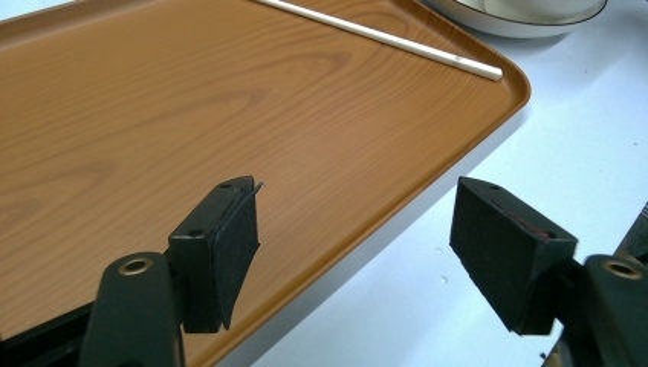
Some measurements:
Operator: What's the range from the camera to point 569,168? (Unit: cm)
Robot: 21.9 centimeters.
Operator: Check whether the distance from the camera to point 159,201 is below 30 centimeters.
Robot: Yes.
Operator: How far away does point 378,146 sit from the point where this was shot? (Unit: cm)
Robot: 21.1 centimeters.
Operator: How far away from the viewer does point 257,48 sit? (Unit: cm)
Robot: 25.0 centimeters.
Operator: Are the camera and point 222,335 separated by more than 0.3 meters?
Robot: No.
